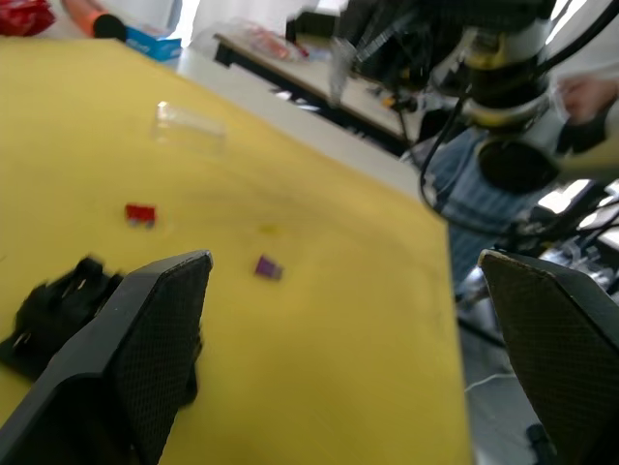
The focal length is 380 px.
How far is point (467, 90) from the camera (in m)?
0.307
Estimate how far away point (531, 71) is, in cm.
28.1
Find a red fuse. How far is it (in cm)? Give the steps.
Position in the image: (139, 212)
Endpoints: (125, 212), (155, 217)
Span in pixels = sqrt((155 - 125)**2 + (217 - 212)**2) = 30 px
Physical span ~ 1.9 cm
Distance from the camera = focal length * physical span / span in pixels = 380 * 1.9 / 30 = 24.1 cm
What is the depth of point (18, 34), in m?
0.404
